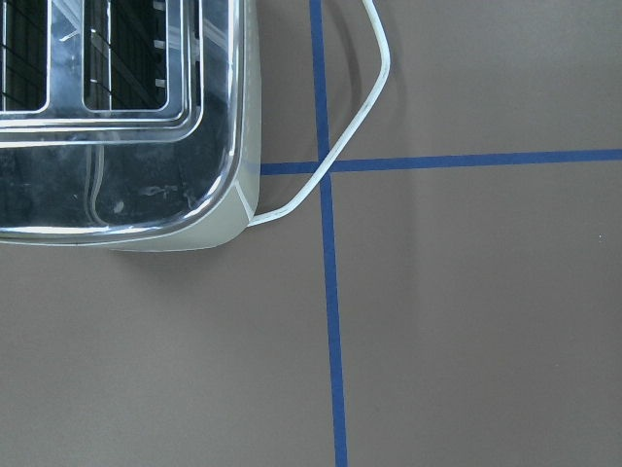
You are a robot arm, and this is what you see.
The distance between the lens and the point at (409, 175) is thirty-nine centimetres.
Subtracting the depth of the point at (223, 176) from that of the point at (150, 379) gives seventeen centimetres.
Taking depth into account, the point at (103, 209) and the point at (30, 353) are twenty-four centimetres apart.
From the look of it, the point at (103, 209) is twenty centimetres from the camera.
